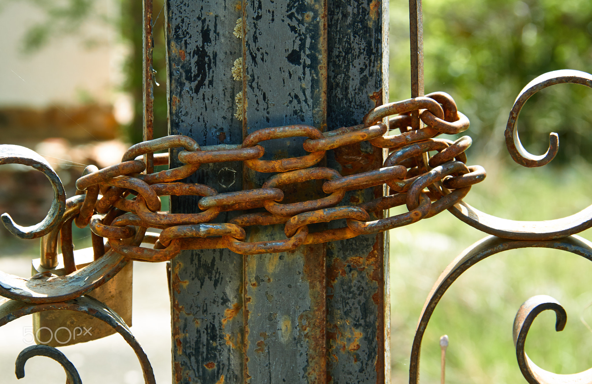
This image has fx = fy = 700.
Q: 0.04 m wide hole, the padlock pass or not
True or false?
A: false
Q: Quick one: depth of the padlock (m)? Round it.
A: 0.37 m
